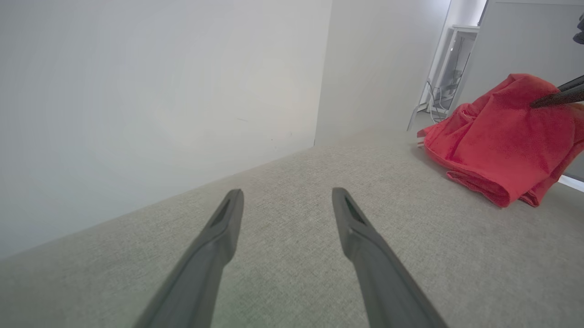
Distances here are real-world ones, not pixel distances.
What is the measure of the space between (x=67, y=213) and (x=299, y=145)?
0.515 metres

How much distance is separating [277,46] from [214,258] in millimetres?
492

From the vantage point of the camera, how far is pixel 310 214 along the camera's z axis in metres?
0.217

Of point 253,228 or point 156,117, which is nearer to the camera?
point 253,228

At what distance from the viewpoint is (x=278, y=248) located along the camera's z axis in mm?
177

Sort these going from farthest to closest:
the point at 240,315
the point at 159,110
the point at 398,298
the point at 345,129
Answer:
the point at 345,129 → the point at 159,110 → the point at 240,315 → the point at 398,298

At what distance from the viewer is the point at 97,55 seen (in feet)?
0.922

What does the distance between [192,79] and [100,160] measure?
193 millimetres

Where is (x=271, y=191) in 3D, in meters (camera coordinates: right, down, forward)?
(-0.022, 0.019, 0.250)

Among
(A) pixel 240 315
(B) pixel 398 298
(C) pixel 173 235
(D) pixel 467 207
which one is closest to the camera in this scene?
(B) pixel 398 298

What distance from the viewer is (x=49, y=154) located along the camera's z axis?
0.287m

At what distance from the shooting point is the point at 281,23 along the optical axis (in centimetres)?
44.8

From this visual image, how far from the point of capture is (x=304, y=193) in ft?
0.817

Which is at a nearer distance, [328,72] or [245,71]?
[245,71]

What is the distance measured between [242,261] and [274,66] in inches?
17.27

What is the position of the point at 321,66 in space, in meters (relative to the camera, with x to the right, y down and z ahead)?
(0.080, -0.285, 0.586)

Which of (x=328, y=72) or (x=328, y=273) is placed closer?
(x=328, y=273)

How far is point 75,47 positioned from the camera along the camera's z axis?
10.32 inches

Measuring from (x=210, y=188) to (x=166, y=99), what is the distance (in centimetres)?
21.0

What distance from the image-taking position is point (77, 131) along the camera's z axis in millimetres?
299

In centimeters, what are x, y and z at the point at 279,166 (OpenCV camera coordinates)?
(-1.7, -1.2, 31.1)

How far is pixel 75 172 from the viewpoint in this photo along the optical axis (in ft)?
1.038

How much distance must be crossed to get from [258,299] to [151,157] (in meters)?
0.349
